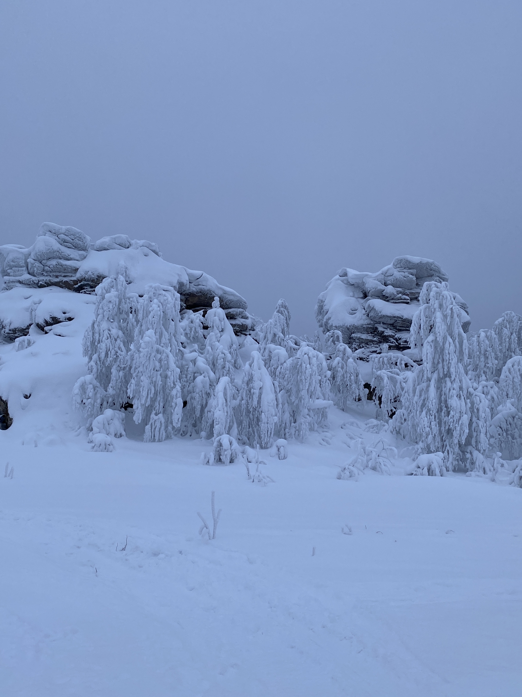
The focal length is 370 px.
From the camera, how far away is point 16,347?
18.7 metres

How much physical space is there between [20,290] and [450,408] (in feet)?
79.6

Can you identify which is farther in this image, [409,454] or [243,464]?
[409,454]

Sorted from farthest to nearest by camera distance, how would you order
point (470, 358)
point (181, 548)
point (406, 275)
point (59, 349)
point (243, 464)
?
point (406, 275), point (470, 358), point (59, 349), point (243, 464), point (181, 548)

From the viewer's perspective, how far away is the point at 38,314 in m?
19.9

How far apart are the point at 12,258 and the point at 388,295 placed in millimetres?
26500

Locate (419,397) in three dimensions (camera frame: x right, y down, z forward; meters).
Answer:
(6.28, 1.92, 14.51)

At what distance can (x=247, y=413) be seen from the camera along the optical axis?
48.7 feet

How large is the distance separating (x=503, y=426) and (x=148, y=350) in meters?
15.1

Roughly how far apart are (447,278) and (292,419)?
2126 centimetres

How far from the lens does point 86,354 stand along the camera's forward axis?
14875 mm

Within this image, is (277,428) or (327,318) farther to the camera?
(327,318)

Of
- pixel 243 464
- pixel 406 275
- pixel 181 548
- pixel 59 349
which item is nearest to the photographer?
pixel 181 548

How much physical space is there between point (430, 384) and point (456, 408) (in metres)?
1.25

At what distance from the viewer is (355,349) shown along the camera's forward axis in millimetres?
28047

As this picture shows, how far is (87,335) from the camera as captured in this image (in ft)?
48.2

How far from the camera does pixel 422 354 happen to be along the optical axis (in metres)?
14.3

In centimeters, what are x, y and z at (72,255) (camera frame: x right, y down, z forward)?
(-1245, -613, 2417)

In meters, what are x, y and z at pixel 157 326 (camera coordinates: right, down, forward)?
(-4.09, -0.86, 14.45)

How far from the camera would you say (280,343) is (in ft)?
73.6

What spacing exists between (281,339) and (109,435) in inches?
474

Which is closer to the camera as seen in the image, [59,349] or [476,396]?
[476,396]

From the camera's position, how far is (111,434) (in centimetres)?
1323
